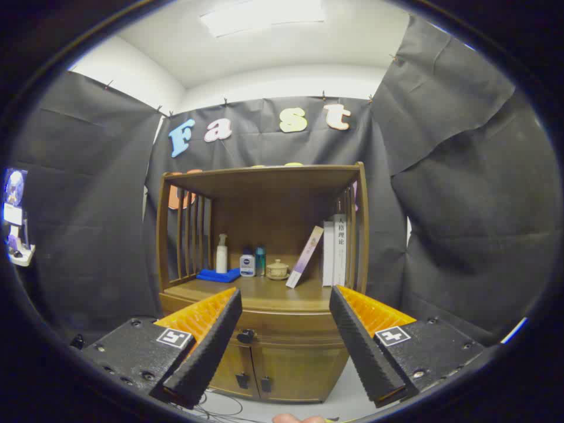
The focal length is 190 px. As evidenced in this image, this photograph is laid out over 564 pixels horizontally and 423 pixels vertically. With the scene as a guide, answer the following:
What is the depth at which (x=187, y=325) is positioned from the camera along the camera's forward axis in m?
0.079

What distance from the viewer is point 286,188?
615 millimetres

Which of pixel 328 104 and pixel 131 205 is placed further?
pixel 328 104

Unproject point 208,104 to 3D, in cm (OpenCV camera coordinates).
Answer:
(-72.4, -119.5, 145.1)

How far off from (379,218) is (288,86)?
6.047 feet

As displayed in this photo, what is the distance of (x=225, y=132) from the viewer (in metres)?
1.291

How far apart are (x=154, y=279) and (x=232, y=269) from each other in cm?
87.7

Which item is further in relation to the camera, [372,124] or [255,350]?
[372,124]

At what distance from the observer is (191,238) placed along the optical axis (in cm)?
67.9

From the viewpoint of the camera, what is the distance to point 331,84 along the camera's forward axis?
155.0 centimetres

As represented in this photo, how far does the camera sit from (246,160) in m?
1.222

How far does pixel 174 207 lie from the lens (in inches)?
44.31

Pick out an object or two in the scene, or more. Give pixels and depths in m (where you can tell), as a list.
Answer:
- white jar (247, 263): 0.709 m
- black cloth wall (463, 194)
- countertop (264, 291): 0.529 m
- drawer (281, 326): 0.365 m
- dark knob (245, 336): 0.329 m
- floor (339, 399)

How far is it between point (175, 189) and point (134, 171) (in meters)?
0.439

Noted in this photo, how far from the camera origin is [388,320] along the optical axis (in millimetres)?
80

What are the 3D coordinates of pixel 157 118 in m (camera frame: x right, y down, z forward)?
(-1.165, -0.991, 1.244)

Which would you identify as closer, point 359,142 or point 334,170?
point 334,170

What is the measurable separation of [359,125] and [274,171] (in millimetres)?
1080
